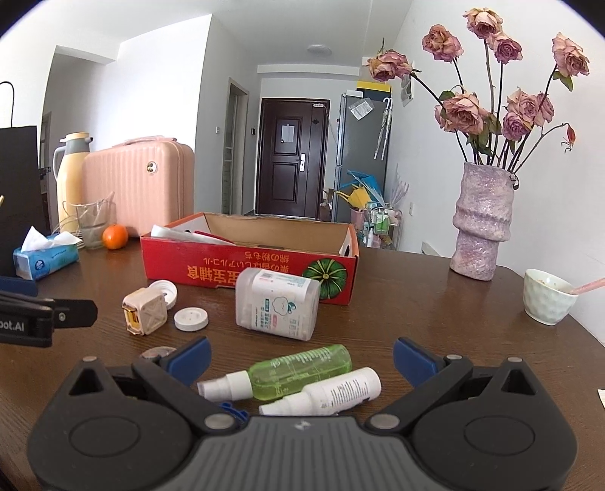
Prompt: Guess how far the surface at 73,250 is from the lens.
1: 1.603 m
2: 0.833 m
3: 0.432 m
4: 0.225 m
Response: 3: 0.432 m

Prompt: Tell me: the green spray bottle at 299,372 or the red cardboard box at 221,269, which is nearer the camera?
1: the red cardboard box
2: the green spray bottle
Response: 2: the green spray bottle

Prompt: What's the range from the camera to the white spray bottle at 333,391?
1: 0.195 m
2: 0.112 m
3: 0.065 m
4: 0.338 m
Response: 1: 0.195 m

Prompt: From where this photo was taken, how far away is the beige charger cube at 146,312?
1: 0.186 m
2: 0.384 m
3: 0.267 m
4: 0.129 m
Response: 3: 0.267 m

Prompt: distance from camera to the white wipes container at 278,304?
1: 0.280 m
2: 0.138 m
Response: 1: 0.280 m

Prompt: Not the pixel distance, the real one: how far is the white wipes container at 278,304 from the beige charger cube at 146,312?
1: 0.267 m
2: 0.078 m
3: 0.145 m
Response: 3: 0.145 m

Prompt: Can you estimate how far the white spray bottle at 333,391 is from the red cardboard box at 221,269?
1: 0.248 m
2: 0.369 m
3: 0.167 m
Response: 1: 0.248 m

